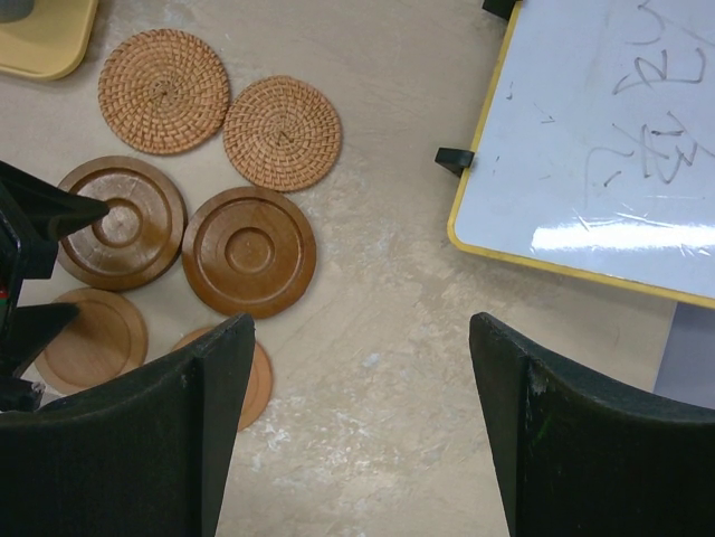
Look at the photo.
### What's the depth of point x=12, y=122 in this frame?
The camera is 36.2 centimetres from point x=12, y=122.

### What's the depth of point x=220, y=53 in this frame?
The camera is 37.5 centimetres from point x=220, y=53.

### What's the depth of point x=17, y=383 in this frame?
The camera is 19.2 centimetres from point x=17, y=383.

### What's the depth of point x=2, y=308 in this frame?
The camera is 21.9 centimetres from point x=2, y=308.

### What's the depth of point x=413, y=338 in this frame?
The camera is 37.6 centimetres from point x=413, y=338.

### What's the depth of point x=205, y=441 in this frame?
The camera is 10.4 centimetres from point x=205, y=441.

